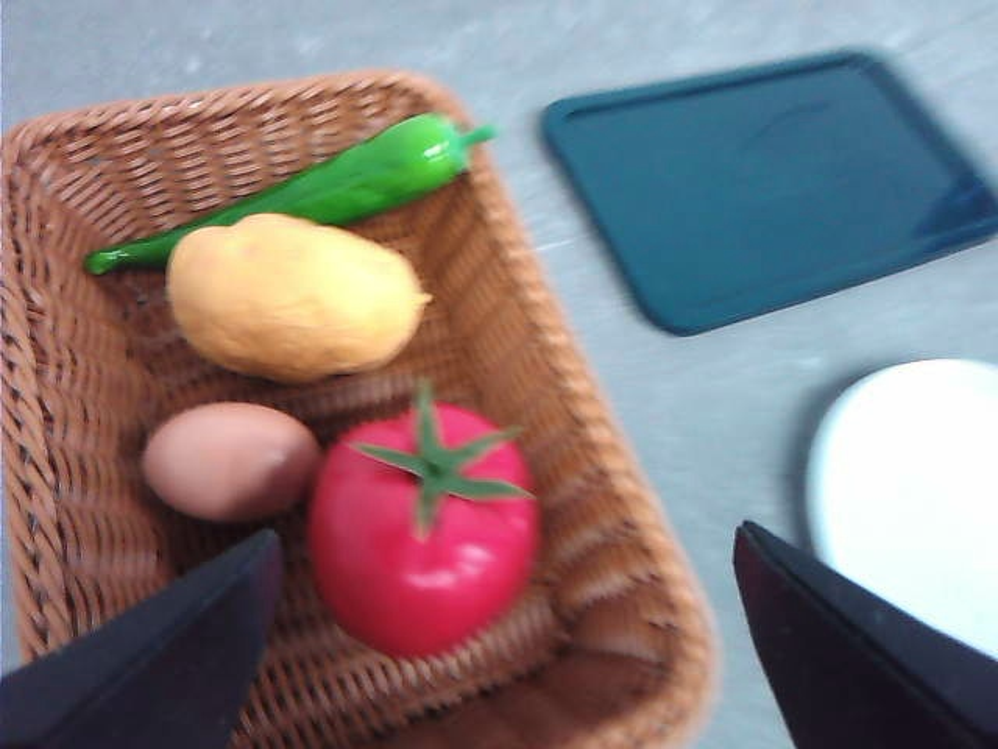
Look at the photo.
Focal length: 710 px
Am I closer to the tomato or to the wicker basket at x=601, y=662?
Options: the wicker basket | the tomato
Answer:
the tomato
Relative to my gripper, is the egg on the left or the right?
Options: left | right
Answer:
left
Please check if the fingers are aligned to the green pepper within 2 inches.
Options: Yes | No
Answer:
No
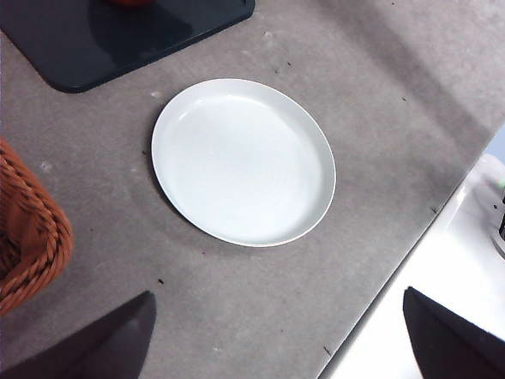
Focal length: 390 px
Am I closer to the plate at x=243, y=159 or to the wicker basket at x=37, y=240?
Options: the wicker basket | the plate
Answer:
the wicker basket
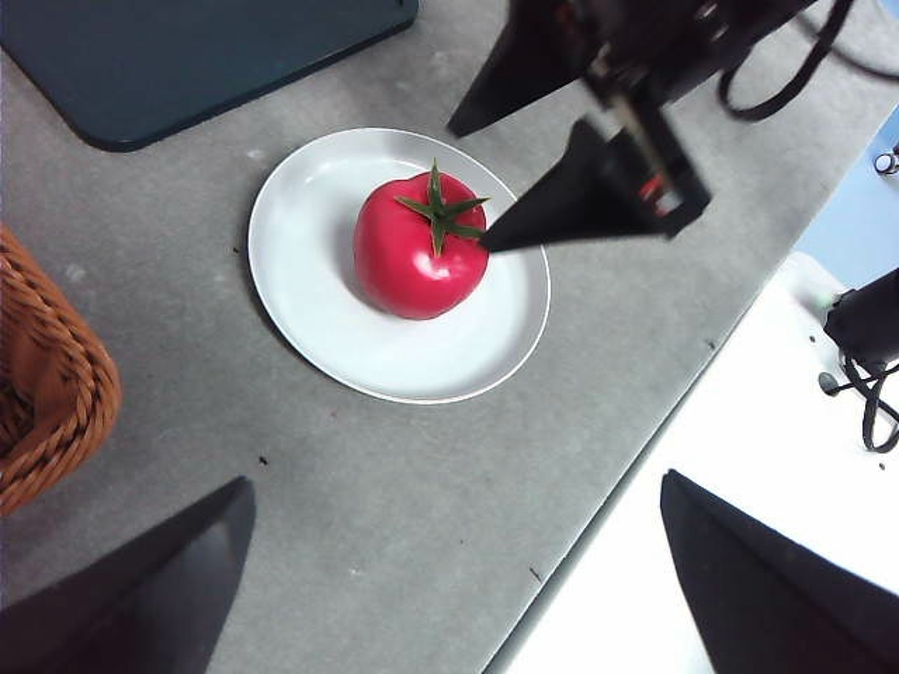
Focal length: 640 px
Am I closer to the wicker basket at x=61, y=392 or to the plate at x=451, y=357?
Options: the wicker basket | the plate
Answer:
the wicker basket
